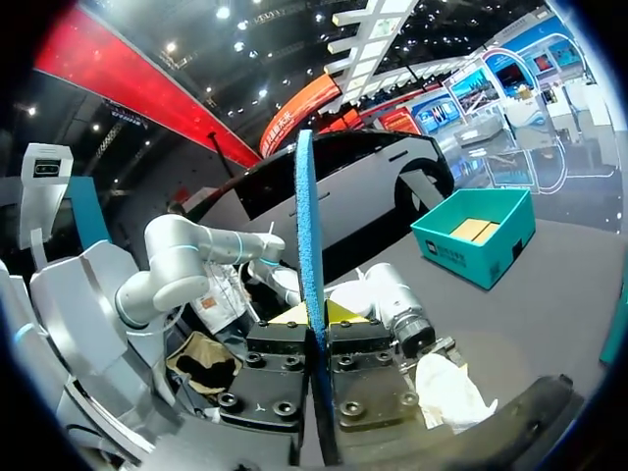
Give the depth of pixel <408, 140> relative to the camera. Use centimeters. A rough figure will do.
257 cm
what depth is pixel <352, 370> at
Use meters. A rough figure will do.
0.07 m
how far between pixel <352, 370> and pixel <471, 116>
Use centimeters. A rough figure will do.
782 cm
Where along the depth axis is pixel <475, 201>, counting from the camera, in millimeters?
634 mm
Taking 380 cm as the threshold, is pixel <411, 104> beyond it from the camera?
Yes
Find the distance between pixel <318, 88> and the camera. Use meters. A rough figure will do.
5.68 m
